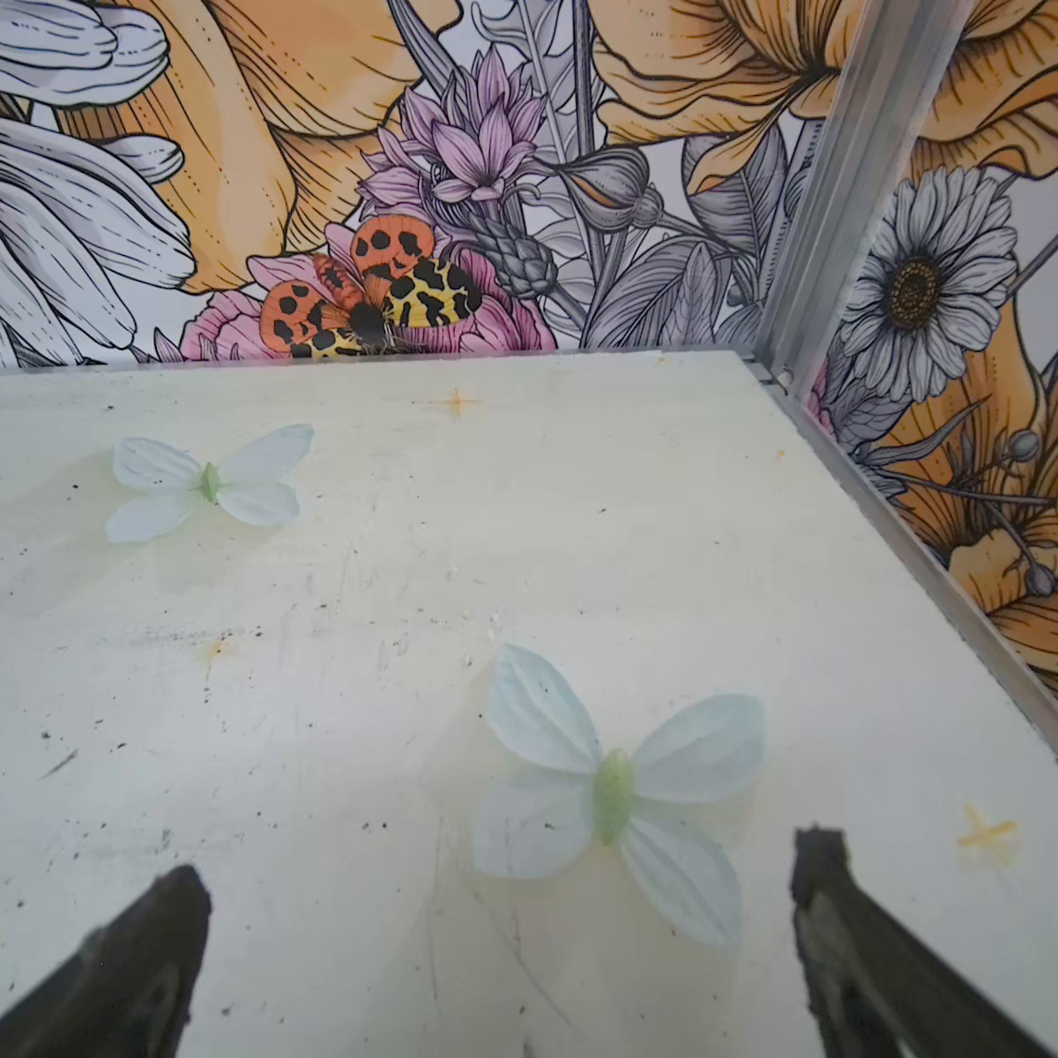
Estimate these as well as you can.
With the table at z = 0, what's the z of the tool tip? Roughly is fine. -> approx. 4 inches
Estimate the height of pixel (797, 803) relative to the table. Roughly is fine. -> approx. 0 inches
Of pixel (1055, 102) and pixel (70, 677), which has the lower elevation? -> pixel (70, 677)
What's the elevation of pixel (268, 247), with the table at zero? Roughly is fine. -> approx. 2 inches
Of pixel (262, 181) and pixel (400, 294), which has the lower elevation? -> pixel (400, 294)
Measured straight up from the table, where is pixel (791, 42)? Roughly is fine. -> approx. 6 inches
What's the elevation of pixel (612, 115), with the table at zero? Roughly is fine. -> approx. 5 inches
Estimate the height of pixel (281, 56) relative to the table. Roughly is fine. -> approx. 6 inches
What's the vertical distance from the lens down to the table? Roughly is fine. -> approx. 8 inches
